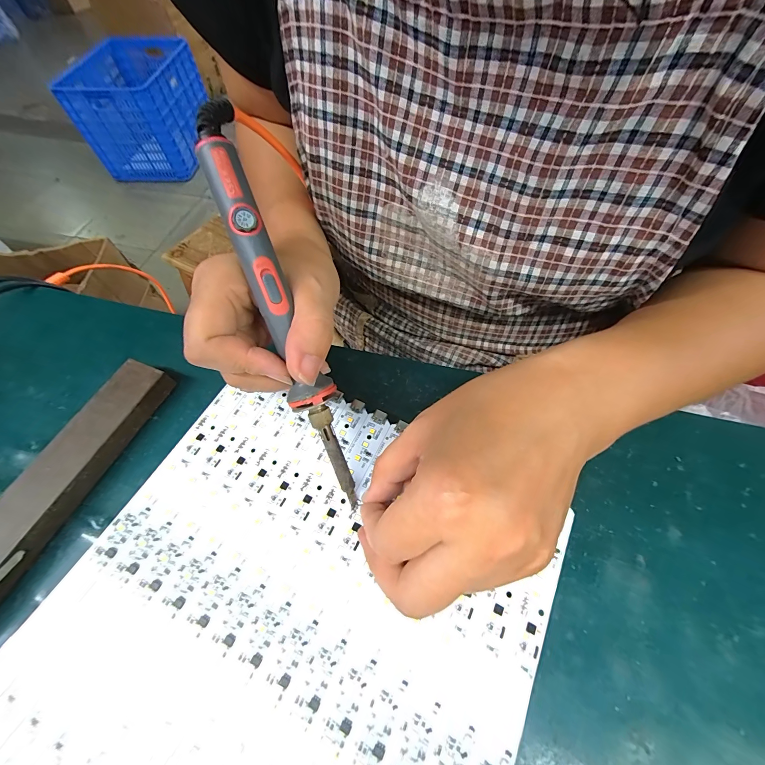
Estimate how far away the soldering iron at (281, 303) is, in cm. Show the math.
Opposite edges: (204, 102), (352, 506)
Actual span across the view ≈ 22.6 cm
Span in the image = sqrt((352 - 204)^2 + (506 - 102)^2) = 430 px
Focal length ≈ 320 px
Distance from the camera = focal length * actual span / span in the image = 320 * 22.6 / 430 = 16.8 cm
